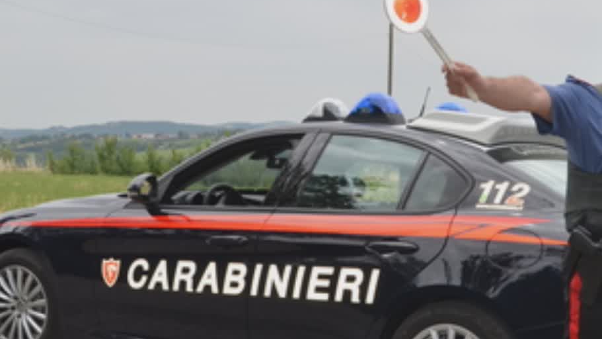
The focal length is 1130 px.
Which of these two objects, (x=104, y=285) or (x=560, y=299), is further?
(x=104, y=285)

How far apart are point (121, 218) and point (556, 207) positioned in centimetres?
270

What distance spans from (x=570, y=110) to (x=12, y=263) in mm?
4281

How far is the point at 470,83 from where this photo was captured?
363 centimetres

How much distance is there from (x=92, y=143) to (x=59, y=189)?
2465 centimetres

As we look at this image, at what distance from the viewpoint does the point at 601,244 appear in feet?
12.8

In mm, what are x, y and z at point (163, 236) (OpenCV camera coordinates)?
(-760, 374, 6359)

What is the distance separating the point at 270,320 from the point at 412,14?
2007mm

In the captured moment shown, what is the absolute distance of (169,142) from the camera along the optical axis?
5962 cm

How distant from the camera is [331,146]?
5968 mm

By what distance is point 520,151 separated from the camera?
5.56 m

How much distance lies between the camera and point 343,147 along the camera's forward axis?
19.4 ft

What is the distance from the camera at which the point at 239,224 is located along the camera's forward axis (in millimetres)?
6028

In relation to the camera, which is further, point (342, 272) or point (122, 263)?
point (122, 263)

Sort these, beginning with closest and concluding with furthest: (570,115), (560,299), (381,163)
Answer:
(570,115) → (560,299) → (381,163)

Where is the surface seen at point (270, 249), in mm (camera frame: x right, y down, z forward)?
(-155, 413, 5829)

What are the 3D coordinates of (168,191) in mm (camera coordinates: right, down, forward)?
(-754, 128, 6538)

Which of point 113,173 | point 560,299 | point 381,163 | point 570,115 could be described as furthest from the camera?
point 113,173

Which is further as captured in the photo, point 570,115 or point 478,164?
point 478,164

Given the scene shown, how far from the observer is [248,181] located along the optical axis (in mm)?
6384

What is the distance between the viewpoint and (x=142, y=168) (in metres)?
56.8

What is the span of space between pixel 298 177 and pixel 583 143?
7.65ft

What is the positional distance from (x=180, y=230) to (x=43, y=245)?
3.63 ft
